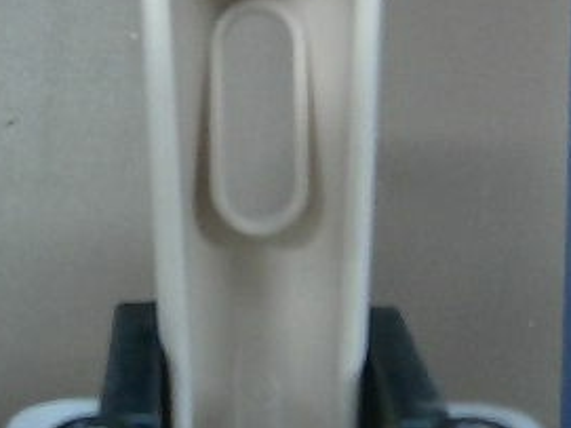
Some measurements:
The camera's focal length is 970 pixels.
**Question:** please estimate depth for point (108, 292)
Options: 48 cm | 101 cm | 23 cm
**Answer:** 23 cm

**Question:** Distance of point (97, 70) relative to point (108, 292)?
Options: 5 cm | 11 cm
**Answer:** 5 cm

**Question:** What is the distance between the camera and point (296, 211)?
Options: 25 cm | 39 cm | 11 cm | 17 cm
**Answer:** 17 cm

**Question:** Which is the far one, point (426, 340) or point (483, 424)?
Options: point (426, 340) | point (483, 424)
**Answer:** point (426, 340)

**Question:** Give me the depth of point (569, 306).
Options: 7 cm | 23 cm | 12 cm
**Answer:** 23 cm

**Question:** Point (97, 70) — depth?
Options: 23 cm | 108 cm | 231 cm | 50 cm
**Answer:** 23 cm

